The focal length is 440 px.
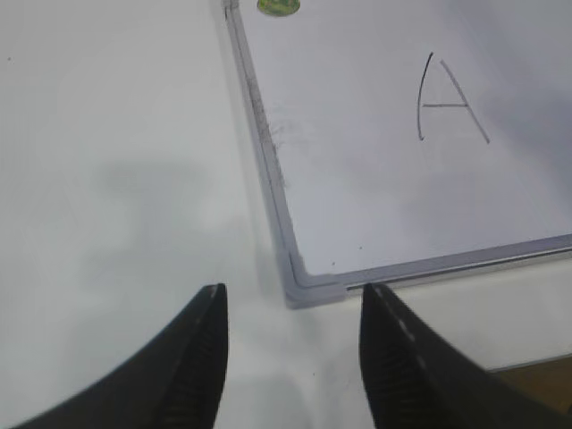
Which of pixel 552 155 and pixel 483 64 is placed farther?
pixel 483 64

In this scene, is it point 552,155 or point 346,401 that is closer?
point 346,401

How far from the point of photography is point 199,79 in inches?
19.47

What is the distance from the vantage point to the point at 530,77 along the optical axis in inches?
19.13

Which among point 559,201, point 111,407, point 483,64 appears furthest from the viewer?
point 483,64

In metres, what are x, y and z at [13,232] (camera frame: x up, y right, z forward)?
(-0.028, -0.233, 0.381)

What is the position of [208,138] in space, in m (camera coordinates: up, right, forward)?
(0.062, -0.078, 0.444)

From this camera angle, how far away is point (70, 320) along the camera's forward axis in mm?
337

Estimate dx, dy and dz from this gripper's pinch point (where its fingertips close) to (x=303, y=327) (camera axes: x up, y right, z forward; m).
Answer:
(-0.062, 0.011, 0.215)

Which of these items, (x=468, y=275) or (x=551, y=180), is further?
(x=551, y=180)

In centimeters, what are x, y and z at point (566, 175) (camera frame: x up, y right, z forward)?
(2.2, 25.9, 41.0)

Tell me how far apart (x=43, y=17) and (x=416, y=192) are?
50.4 centimetres

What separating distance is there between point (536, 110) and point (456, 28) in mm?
149

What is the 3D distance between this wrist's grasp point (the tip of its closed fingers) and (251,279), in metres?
0.240

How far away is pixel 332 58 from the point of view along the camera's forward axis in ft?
1.657

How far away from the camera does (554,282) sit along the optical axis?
0.357 m

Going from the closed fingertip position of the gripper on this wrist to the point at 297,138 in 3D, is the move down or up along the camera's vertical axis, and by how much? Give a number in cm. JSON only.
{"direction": "up", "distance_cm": 9.6}

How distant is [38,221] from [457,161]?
38.4 cm

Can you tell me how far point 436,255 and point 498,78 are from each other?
241 mm

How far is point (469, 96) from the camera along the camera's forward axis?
18.44 inches

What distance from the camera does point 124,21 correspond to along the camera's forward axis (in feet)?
1.814

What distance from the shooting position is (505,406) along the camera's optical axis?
6.6 cm

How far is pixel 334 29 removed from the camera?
1.754 ft

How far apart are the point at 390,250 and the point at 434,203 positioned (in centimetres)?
6.6

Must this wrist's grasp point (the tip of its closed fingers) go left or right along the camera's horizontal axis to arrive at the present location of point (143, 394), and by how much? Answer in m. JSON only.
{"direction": "left", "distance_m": 0.025}

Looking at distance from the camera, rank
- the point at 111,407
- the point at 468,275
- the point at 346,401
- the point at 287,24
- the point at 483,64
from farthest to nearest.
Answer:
the point at 287,24 > the point at 483,64 > the point at 468,275 > the point at 346,401 > the point at 111,407

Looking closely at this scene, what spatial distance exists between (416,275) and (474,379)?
0.290 m
